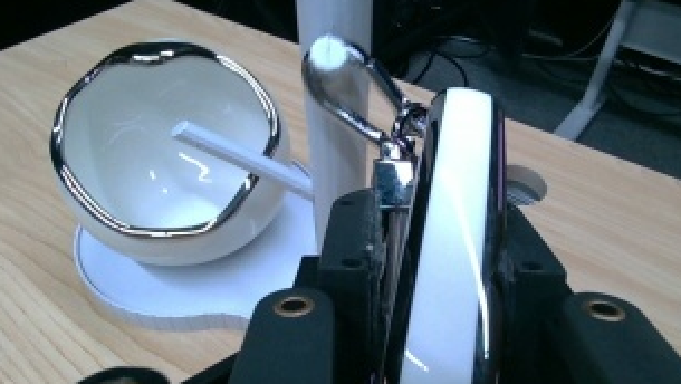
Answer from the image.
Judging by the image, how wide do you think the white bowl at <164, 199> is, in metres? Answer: 0.134 metres.
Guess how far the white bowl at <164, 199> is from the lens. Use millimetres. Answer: 323 millimetres.
